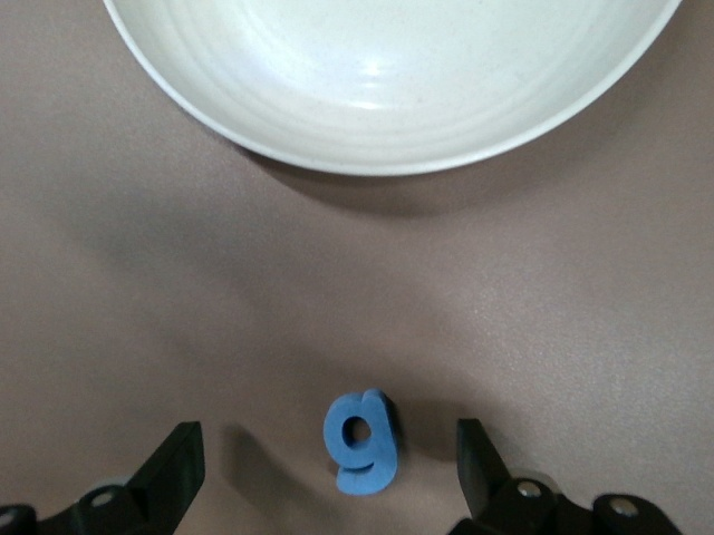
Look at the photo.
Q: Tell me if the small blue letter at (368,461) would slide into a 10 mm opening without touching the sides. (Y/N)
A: N
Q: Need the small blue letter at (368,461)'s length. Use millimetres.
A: 34 mm
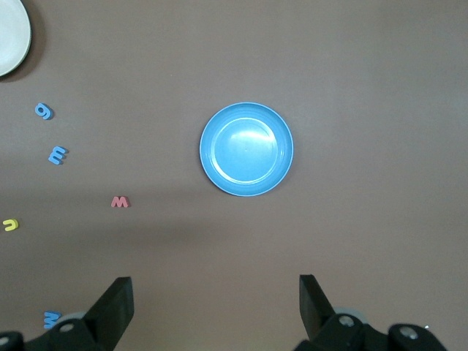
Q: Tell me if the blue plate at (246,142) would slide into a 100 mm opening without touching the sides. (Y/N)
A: N
